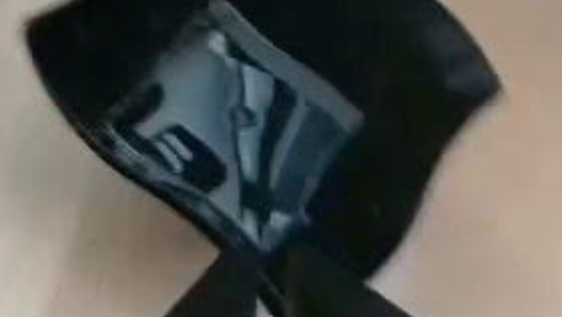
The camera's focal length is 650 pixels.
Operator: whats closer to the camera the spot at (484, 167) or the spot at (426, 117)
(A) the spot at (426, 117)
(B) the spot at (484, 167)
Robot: A
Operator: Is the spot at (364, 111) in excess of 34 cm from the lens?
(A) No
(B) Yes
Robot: A
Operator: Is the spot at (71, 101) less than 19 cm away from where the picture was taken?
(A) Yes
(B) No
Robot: A
